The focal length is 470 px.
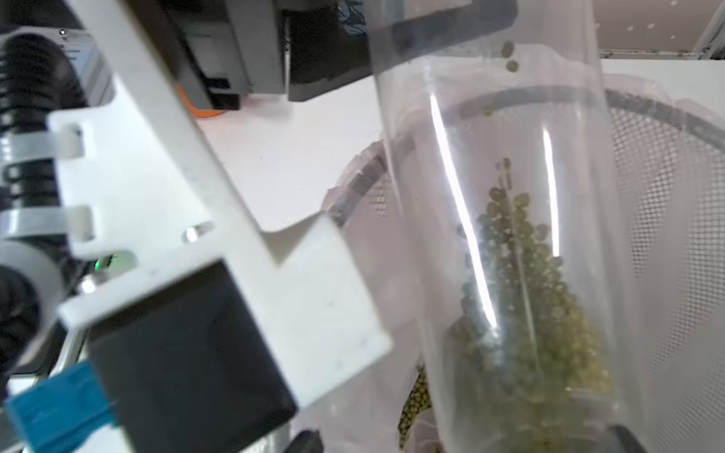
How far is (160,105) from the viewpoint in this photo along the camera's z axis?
89 millimetres

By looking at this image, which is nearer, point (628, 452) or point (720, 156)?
point (628, 452)

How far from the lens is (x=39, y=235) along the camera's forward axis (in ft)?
0.350

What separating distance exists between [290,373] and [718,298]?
241mm

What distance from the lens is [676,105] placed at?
0.618ft

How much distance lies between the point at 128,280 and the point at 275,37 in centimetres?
5.5

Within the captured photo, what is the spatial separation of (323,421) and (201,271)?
0.082 meters

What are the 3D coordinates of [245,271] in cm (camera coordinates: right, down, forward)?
(-2.0, 0.7, 9.1)

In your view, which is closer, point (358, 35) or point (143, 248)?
point (143, 248)

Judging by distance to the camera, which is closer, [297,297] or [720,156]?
[297,297]

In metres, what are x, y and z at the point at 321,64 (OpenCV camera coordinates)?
(-0.011, -0.044, 0.136)

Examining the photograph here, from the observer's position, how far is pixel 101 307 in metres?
0.090

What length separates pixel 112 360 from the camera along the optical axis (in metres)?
0.092

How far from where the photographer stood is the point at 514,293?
0.344 ft

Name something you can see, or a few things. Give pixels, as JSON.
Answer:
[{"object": "tall narrow clear jar", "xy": [511, 220]}]

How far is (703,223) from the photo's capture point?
210 millimetres

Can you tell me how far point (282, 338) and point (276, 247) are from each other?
0.016 meters

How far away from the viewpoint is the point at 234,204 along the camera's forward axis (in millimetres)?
91
